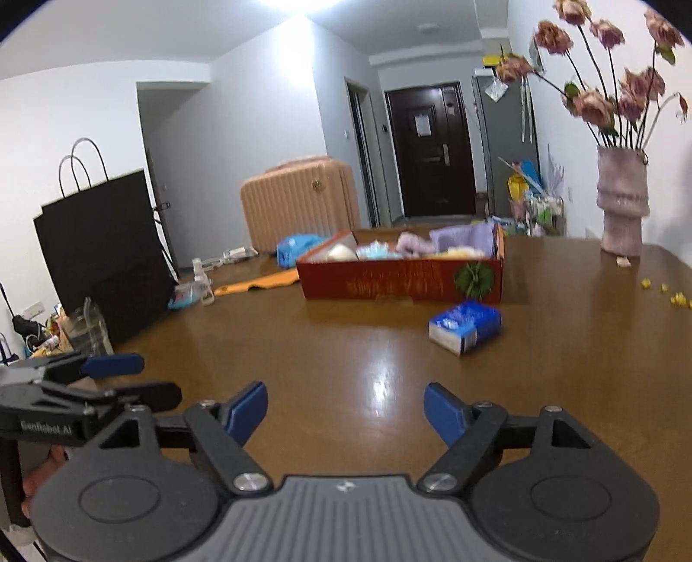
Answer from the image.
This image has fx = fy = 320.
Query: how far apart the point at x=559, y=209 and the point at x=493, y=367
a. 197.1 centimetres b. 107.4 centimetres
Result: a.
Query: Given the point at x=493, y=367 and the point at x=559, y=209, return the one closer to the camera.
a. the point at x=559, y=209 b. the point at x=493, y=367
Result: b.
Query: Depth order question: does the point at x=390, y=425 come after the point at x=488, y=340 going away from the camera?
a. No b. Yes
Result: a.
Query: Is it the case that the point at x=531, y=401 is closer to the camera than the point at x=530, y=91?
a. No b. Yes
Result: b.
